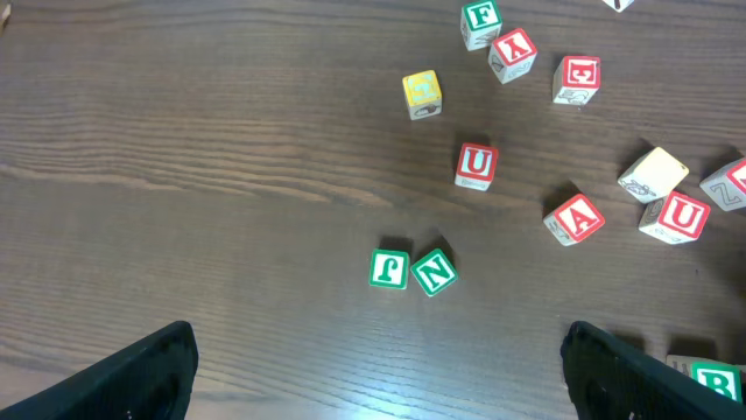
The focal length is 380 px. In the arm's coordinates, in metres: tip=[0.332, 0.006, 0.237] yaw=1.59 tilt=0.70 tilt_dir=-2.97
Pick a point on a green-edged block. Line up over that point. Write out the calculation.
Green-edged block: at (434, 272)
Spot straight below the gripper: (408, 313)
Gap right in the image ≈ 0.023 m
Gap up in the image ≈ 0.034 m
Image right, in the arm's axes = (cos(yaw), sin(yaw)) = (cos(1.59), sin(1.59)) = (-0.019, 1.000)
Image up, in the arm's axes = (-sin(yaw), cos(yaw)) = (-1.000, -0.019)
Move = gap right × image right + gap up × image up = 0.023 × (-0.019, 1.000) + 0.034 × (-1.000, -0.019) = (-0.034, 0.022) m
Goal = tip + move = (0.332, 0.006) + (-0.034, 0.022) = (0.298, 0.028) m
Length of the move = √((-0.034)² + 0.022²) = 0.040 m
Lined up already (within 0.02 m)? 0.040 ≥ 0.02, so no
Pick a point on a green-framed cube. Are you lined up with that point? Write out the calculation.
Green-framed cube: at (718, 375)
Spot straight below the gripper: (408, 313)
Gap right in the image ≈ 0.219 m
Gap up in the image ≈ -0.039 m
Image right, in the arm's axes = (cos(yaw), sin(yaw)) = (cos(1.59), sin(1.59)) = (-0.019, 1.000)
Image up, in the arm's axes = (-sin(yaw), cos(yaw)) = (-1.000, -0.019)
Move = gap right × image right + gap up × image up = 0.219 × (-0.019, 1.000) + (-0.039) × (-1.000, -0.019) = (0.035, 0.220) m
Goal = tip + move = (0.332, 0.006) + (0.035, 0.220) = (0.367, 0.226) m
Length of the move = √(0.035² + 0.220²) = 0.223 m
Lined up (within 0.02 m)? 0.223 ≥ 0.02, so no
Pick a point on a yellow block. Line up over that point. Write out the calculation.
Yellow block: at (421, 83)
Spot straight below the gripper: (408, 313)
Gap right in the image ≈ 0.016 m
Gap up in the image ≈ 0.203 m
Image right, in the arm's axes = (cos(yaw), sin(yaw)) = (cos(1.59), sin(1.59)) = (-0.019, 1.000)
Image up, in the arm's axes = (-sin(yaw), cos(yaw)) = (-1.000, -0.019)
Move = gap right × image right + gap up × image up = 0.016 × (-0.019, 1.000) + 0.203 × (-1.000, -0.019) = (-0.203, 0.012) m
Goal = tip + move = (0.332, 0.006) + (-0.203, 0.012) = (0.129, 0.018) m
Length of the move = √((-0.203)² + 0.012²) = 0.203 m
Lined up already (within 0.02 m)? 0.203 ≥ 0.02, so no
